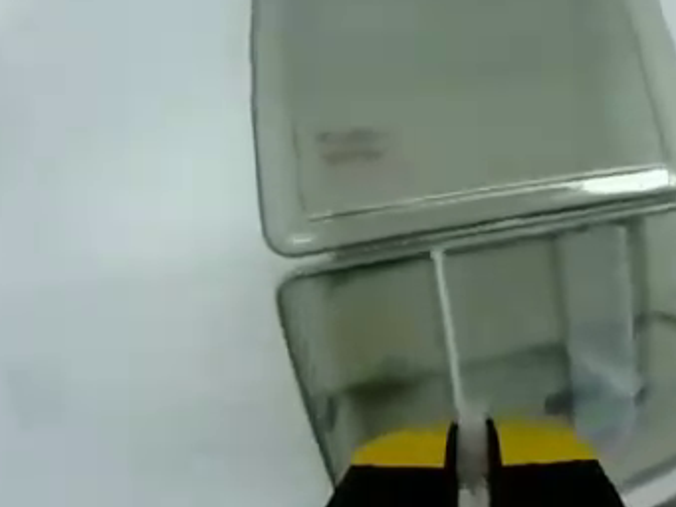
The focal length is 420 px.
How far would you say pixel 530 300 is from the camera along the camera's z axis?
0.538 feet

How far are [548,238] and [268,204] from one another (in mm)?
113

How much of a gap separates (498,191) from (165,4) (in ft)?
0.573

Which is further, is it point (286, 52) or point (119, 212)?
point (119, 212)

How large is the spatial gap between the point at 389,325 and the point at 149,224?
113 mm

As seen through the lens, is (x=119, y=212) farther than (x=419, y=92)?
Yes

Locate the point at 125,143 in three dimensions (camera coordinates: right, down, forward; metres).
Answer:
(-0.101, -0.047, 0.172)

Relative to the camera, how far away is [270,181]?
0.436 ft

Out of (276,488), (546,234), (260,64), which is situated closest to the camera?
(260,64)

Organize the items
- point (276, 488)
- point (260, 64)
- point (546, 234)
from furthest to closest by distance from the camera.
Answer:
point (276, 488) > point (546, 234) > point (260, 64)

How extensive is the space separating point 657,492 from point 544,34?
0.264 m

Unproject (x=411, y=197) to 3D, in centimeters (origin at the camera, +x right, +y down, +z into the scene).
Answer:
(2.4, -1.9, 13.9)

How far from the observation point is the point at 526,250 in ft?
0.531

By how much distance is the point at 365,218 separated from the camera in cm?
13.7

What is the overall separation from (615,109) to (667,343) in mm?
118

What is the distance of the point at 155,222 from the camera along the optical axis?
0.174 metres

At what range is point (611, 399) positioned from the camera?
0.531ft

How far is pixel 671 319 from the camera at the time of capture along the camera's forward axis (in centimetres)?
15.4

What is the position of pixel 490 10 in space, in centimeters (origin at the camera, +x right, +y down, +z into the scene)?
(5.5, -9.8, 14.1)

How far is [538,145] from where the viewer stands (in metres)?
0.141

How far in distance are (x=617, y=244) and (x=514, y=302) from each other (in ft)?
0.182

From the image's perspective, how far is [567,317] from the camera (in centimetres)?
16.3
